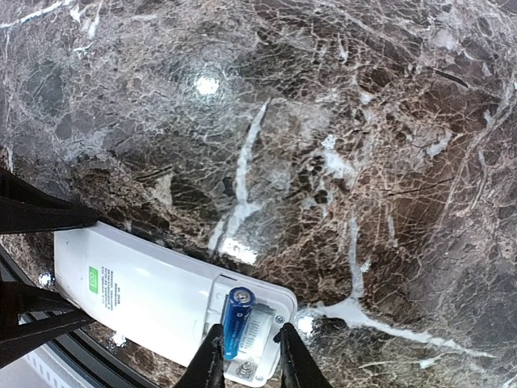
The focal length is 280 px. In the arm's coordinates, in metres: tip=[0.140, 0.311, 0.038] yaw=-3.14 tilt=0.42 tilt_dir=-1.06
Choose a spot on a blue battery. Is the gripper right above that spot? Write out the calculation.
Blue battery: at (239, 302)
Spot straight below the gripper: (260, 314)
Offset right in the image: about -0.007 m
Offset up in the image: about 0.011 m
Image right, in the arm's axes = (cos(yaw), sin(yaw)) = (cos(-3.14), sin(-3.14)) = (-1.000, -0.002)
Image up, in the arm's axes = (-sin(yaw), cos(yaw)) = (0.002, -1.000)
Move = offset right * image right + offset up * image up = -0.007 * (-1.000, -0.002) + 0.011 * (0.002, -1.000) = (0.007, -0.011) m
New position = tip + move = (0.140, 0.311) + (0.007, -0.011) = (0.147, 0.300) m
Distance to move = sqrt(0.007^2 + (-0.011)^2) = 0.013 m
Lined up (within 0.02 m)? 0.013 < 0.02, so yes
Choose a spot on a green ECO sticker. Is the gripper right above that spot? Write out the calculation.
Green ECO sticker: at (94, 274)
Spot straight below the gripper: (260, 314)
Offset right in the image: about -0.086 m
Offset up in the image: about 0.009 m
Image right, in the arm's axes = (cos(yaw), sin(yaw)) = (cos(-3.14), sin(-3.14)) = (-1.000, -0.002)
Image up, in the arm's axes = (-sin(yaw), cos(yaw)) = (0.002, -1.000)
Move = offset right * image right + offset up * image up = -0.086 * (-1.000, -0.002) + 0.009 * (0.002, -1.000) = (0.086, -0.009) m
New position = tip + move = (0.140, 0.311) + (0.086, -0.009) = (0.226, 0.302) m
Distance to move = sqrt(0.086^2 + (-0.009)^2) = 0.086 m
Lined up (within 0.02 m)? 0.086 >= 0.02, so no
